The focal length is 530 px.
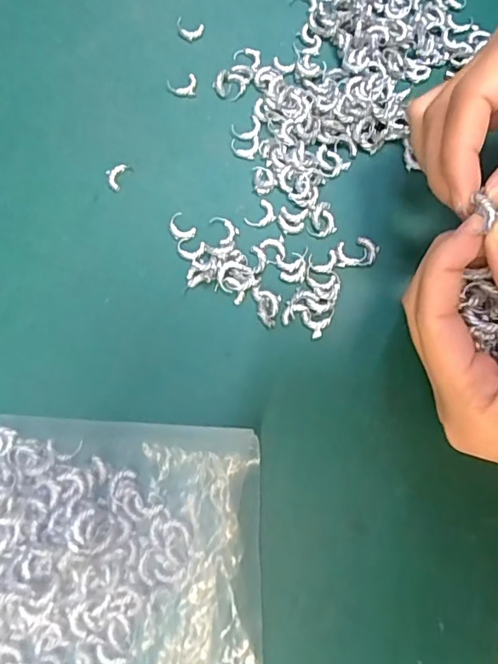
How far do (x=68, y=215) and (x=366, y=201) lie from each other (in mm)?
155

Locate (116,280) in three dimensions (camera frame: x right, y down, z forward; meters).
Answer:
(-0.066, -0.027, 0.268)

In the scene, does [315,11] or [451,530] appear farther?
[315,11]

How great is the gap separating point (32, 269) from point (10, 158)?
6.5cm

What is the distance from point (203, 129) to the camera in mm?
276

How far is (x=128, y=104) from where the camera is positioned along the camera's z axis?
0.281 meters

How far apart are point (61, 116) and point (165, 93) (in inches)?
2.29

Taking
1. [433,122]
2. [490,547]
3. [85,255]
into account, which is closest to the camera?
[433,122]

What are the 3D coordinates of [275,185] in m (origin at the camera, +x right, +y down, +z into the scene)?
(0.014, -0.076, 0.267)

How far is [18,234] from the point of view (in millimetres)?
274

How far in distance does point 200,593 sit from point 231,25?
0.289 meters

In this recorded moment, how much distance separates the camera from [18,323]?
0.870 ft

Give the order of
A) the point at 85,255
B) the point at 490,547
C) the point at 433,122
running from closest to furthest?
the point at 433,122 → the point at 490,547 → the point at 85,255

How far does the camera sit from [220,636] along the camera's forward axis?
0.245 meters

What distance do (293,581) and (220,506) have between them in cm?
4.4

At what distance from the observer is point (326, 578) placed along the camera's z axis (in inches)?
9.72

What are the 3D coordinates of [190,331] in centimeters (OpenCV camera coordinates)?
(-2.8, -0.2, 25.9)

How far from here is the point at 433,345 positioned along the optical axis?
0.182 meters

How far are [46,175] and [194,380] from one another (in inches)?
5.33

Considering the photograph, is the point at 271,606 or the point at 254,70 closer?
the point at 271,606

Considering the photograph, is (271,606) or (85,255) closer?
(271,606)

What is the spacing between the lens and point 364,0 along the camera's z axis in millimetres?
277

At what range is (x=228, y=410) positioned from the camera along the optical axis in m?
0.254
